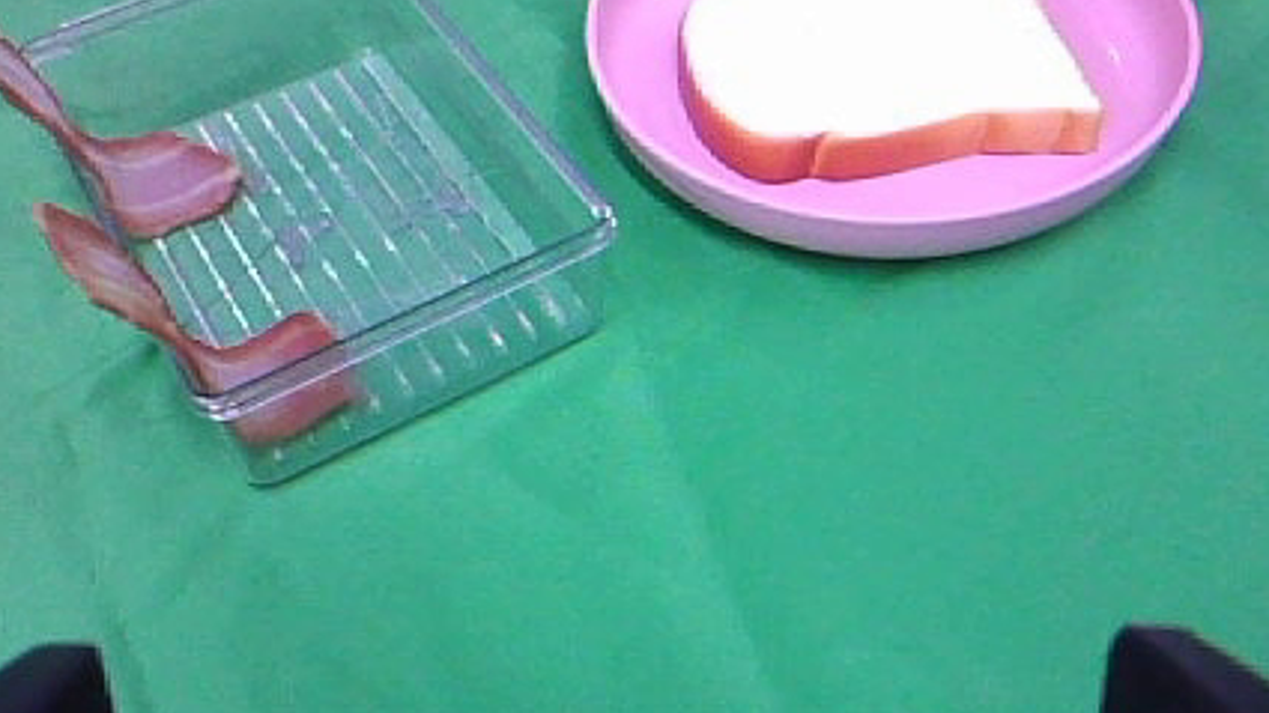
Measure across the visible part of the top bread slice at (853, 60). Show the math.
Real size ≈ 13.2 cm
Edges: (681, 81), (1060, 36)
Size in the image = √((1060 − 681)² + (81 − 36)²) = 382 px
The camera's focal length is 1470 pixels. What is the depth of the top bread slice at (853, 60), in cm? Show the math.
Distance from the camera = focal length × real size ÷ size in the image = 1470 × 13.2 ÷ 382 = 50.8 cm
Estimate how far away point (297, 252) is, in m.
0.499
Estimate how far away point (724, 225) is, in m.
0.497
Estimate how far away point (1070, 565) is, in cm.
40.6
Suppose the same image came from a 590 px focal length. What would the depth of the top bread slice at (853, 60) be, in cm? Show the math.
Distance from the camera = focal length × real size ÷ size in the image = 590 × 13.2 ÷ 382 = 20.4 cm
